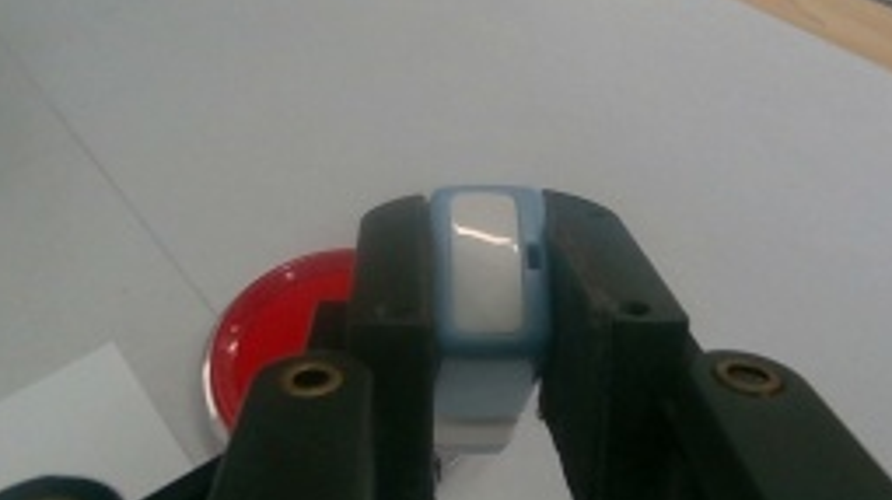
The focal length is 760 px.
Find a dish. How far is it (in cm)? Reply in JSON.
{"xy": [267, 330], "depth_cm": 21.6}
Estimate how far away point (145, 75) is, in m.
0.33
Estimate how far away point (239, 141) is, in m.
0.30
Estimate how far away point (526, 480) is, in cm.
20.1
